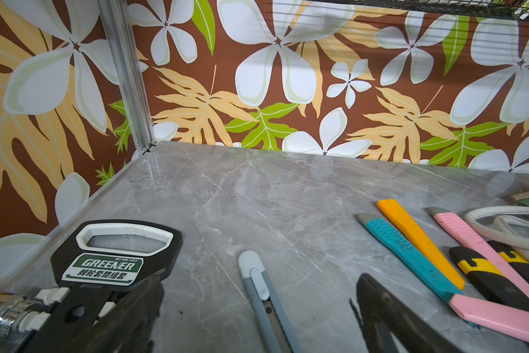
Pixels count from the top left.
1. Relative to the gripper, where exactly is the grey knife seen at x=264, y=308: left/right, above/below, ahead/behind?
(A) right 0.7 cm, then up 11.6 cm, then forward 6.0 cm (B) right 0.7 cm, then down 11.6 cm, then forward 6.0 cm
B
